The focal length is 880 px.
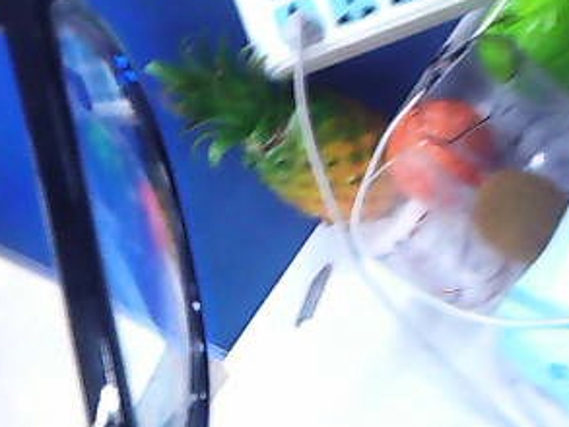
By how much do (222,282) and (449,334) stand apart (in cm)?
24.4

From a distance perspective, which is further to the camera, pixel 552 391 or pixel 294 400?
pixel 294 400

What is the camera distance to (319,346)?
718 mm

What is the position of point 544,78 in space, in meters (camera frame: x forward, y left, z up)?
(0.539, -0.158, 0.082)

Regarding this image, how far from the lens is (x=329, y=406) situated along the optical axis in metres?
0.675

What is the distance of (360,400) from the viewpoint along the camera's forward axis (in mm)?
649

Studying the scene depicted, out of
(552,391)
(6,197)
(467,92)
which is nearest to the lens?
(552,391)

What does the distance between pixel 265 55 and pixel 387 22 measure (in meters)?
0.092

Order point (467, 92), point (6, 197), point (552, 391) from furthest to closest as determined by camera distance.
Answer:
point (6, 197) → point (467, 92) → point (552, 391)

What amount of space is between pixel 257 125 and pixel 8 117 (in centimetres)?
18.9

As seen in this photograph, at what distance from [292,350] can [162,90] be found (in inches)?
9.54

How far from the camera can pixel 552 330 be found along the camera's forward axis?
0.492 m

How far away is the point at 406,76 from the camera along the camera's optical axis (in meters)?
0.765

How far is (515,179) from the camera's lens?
1.739 feet

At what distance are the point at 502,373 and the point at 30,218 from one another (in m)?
0.379

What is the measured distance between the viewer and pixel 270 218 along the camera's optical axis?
0.778 m

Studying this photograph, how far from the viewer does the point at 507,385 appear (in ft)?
1.805

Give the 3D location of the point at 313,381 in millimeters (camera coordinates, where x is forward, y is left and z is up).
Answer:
(704, -23, -133)

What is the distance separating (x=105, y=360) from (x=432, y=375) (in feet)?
1.788

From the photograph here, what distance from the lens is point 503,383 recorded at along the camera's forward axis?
0.553m

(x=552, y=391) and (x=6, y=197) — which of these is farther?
(x=6, y=197)

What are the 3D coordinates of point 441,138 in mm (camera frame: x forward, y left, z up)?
(581, -103, 49)

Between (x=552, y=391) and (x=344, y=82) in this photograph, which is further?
(x=344, y=82)
